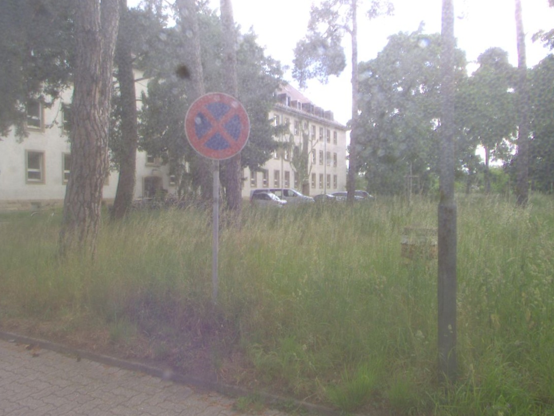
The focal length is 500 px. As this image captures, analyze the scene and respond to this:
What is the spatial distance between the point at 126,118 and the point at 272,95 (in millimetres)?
15686

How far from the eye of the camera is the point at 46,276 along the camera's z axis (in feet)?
17.7

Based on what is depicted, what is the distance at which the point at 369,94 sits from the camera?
48.8 m

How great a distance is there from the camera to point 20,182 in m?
31.6

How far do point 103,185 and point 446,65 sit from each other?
17.6 feet

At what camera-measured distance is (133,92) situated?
1750cm

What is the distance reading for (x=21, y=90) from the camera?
8848 millimetres

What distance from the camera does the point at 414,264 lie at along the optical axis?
4888 mm

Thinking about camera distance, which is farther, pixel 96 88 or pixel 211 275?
pixel 96 88

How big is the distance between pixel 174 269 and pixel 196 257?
1.99 feet

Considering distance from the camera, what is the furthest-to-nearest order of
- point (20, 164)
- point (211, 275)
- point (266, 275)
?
point (20, 164) > point (211, 275) > point (266, 275)

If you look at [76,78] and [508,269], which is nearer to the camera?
[508,269]

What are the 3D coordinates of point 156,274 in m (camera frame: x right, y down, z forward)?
(-1.25, 0.66, 5.07)

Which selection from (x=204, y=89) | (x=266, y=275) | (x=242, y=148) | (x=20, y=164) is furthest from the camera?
(x=20, y=164)

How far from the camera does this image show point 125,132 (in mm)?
15119

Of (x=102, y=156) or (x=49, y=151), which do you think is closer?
(x=102, y=156)

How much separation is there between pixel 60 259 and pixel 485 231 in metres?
4.32

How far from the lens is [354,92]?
1285 inches

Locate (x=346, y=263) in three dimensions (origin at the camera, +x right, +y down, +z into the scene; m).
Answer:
(0.61, 0.47, 4.52)

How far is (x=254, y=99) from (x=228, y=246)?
24.0 metres

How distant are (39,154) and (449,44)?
115ft

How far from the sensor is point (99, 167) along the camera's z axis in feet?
22.9

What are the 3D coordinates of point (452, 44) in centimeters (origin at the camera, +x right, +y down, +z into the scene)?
(106, -96, 309)
